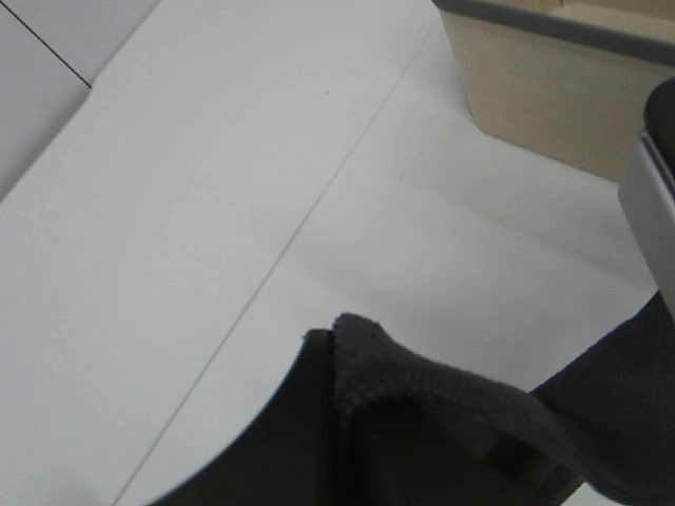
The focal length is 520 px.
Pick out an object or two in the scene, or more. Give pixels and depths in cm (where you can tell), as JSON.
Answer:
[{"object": "towel", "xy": [422, 401]}, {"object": "beige basket", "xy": [559, 85], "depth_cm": 47.9}]

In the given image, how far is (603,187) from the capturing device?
21.87 inches

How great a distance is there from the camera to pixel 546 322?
0.51m

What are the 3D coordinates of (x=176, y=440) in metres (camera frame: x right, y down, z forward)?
(-0.181, 0.240, 0.599)

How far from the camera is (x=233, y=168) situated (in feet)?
2.54

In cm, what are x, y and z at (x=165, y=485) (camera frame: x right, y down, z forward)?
(-18.7, 28.1, 57.7)

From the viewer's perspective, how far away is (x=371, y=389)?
89 mm

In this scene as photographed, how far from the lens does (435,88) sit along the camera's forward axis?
0.71 meters

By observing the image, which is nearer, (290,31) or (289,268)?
(289,268)

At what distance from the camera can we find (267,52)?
875 mm

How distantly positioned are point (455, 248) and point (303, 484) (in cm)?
54.0

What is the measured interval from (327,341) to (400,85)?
2.191ft

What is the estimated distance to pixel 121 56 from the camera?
1.03 meters

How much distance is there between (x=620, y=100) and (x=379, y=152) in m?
0.30

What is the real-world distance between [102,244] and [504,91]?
2.012 ft

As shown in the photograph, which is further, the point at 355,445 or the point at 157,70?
the point at 157,70

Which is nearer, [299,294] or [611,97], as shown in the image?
[611,97]

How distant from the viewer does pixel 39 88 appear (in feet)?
3.11
